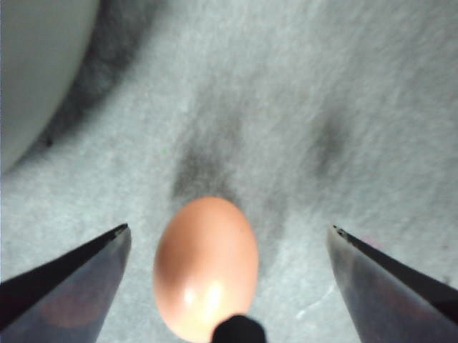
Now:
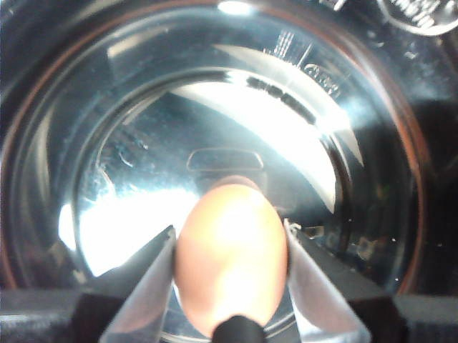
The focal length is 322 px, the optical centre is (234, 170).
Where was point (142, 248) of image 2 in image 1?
on the gripper
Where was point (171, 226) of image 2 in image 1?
on the gripper
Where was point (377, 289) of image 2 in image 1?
on the gripper
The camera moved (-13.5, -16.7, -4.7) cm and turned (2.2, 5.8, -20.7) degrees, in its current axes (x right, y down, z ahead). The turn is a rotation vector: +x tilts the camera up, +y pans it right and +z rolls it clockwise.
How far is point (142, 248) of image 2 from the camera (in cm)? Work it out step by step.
Match in image 1: it moves with the camera, so can't triangulate
Depth by eye ~ 10.5 cm
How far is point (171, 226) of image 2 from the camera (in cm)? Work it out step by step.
Match in image 1: it moves with the camera, so can't triangulate
Depth by eye ~ 12.7 cm
